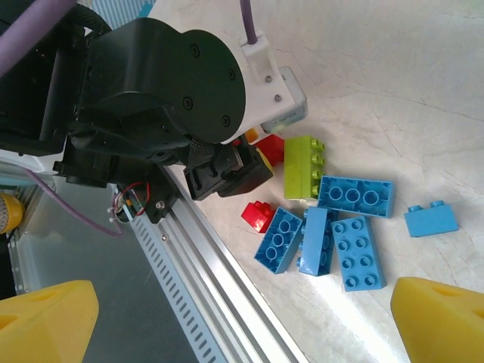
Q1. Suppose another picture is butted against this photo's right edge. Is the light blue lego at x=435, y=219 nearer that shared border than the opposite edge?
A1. Yes

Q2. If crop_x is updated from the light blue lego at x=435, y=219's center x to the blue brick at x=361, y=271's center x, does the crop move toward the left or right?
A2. Left

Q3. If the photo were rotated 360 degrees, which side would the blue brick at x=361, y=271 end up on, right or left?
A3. Right

